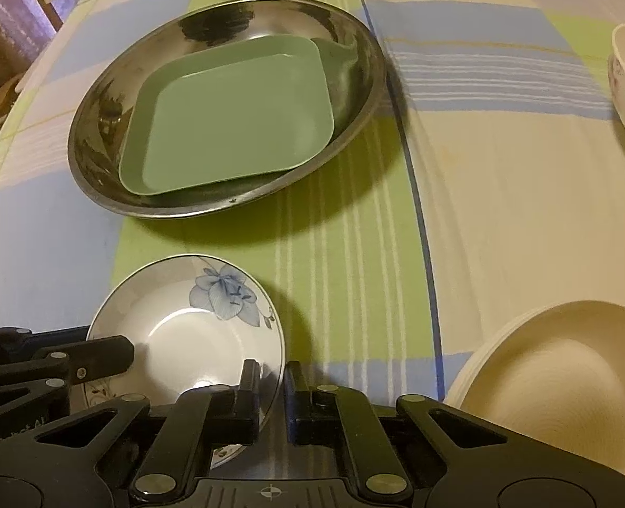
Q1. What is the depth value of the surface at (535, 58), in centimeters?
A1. 24 centimeters.

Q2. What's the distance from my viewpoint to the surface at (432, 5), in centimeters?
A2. Its depth is about 28 centimeters.

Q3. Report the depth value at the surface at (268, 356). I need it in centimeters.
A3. It's roughly 16 centimeters from the lens.

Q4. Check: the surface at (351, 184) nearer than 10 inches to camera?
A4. yes

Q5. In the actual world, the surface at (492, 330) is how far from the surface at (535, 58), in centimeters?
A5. That's roughly 22 centimeters.

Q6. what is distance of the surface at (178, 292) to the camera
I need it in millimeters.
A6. It's 187 millimeters away.

